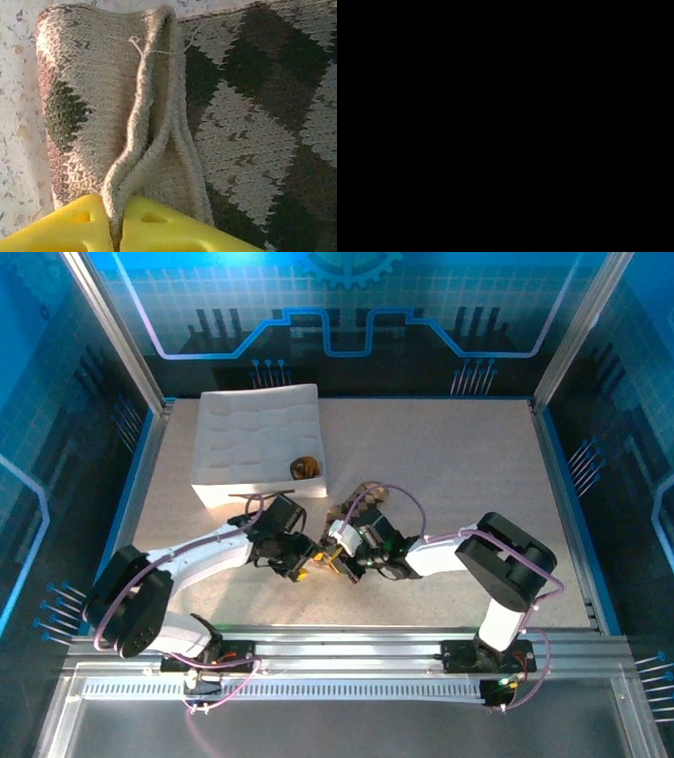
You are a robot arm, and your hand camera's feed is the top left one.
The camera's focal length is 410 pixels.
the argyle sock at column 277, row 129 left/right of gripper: right
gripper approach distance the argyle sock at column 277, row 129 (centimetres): 1.5
